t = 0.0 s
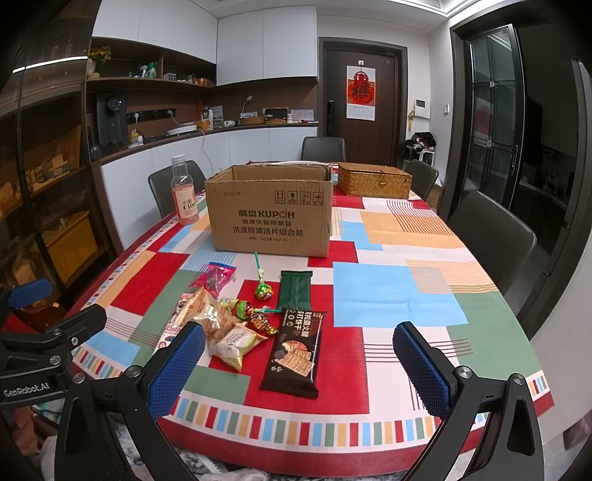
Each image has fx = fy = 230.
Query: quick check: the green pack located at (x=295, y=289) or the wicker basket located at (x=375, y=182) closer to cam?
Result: the green pack
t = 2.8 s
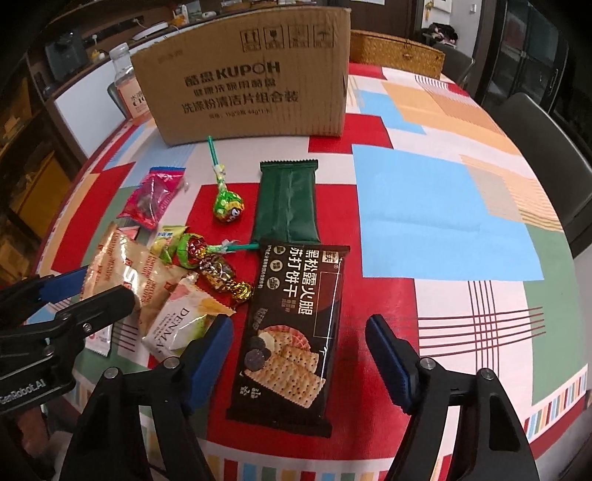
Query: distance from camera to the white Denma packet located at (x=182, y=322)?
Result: 12.1 cm
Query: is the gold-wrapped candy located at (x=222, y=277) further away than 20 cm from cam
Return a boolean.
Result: false
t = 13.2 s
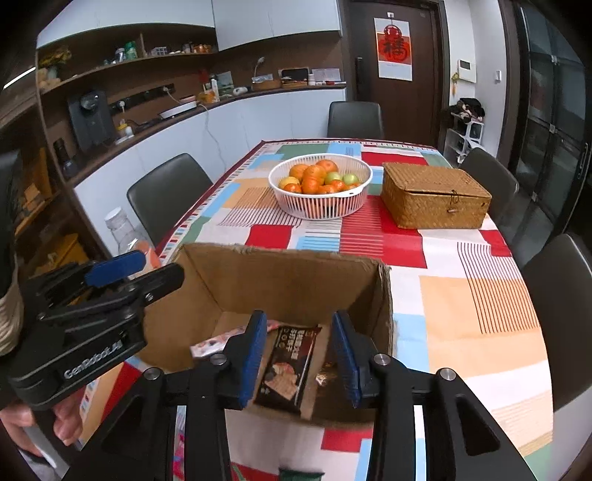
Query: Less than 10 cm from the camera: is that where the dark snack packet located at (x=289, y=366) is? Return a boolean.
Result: false
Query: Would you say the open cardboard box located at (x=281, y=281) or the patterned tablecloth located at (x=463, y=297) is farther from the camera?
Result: the patterned tablecloth
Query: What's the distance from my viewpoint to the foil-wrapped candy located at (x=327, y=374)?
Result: 25.7 cm
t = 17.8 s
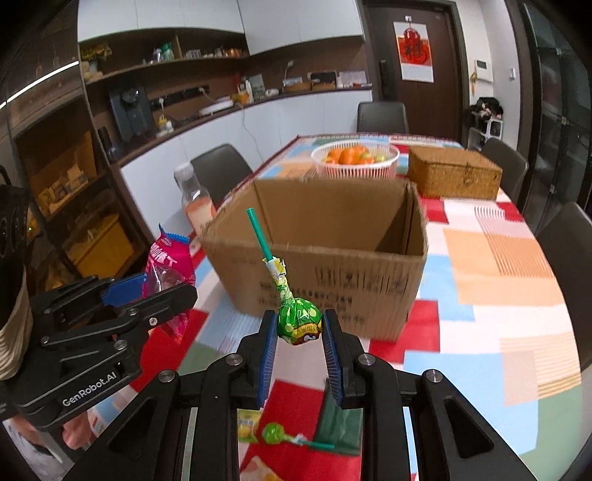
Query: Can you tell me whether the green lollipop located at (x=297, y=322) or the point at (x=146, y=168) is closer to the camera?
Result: the green lollipop located at (x=297, y=322)
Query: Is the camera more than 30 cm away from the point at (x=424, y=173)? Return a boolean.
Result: true
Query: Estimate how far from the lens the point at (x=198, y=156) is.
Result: 87.1 cm
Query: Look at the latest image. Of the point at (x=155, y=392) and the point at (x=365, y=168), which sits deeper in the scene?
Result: the point at (x=365, y=168)
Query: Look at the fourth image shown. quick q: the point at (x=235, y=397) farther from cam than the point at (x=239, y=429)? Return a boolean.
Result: false
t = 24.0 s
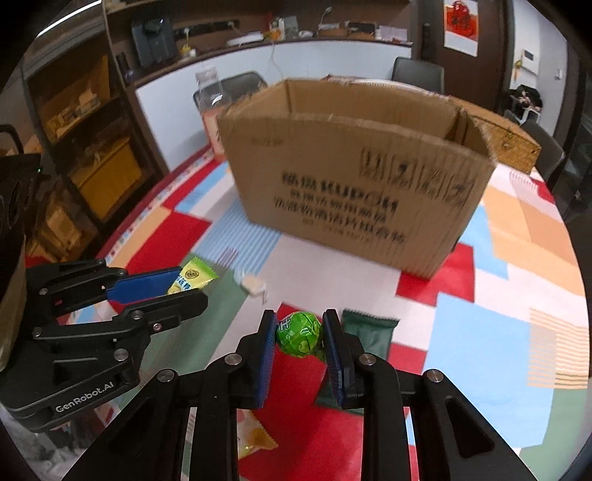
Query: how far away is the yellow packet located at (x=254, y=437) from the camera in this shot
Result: 13.6 cm
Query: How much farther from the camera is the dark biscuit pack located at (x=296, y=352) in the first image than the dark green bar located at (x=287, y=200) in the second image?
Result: 7.1 cm
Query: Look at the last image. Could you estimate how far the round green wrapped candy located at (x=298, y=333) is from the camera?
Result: 10.1 cm
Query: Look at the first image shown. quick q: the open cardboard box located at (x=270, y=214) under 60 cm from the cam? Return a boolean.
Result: true
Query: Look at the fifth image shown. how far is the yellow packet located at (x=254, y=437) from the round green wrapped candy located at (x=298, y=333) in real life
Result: 11.9 cm
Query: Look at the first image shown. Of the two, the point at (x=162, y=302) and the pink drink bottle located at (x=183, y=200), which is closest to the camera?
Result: the point at (x=162, y=302)
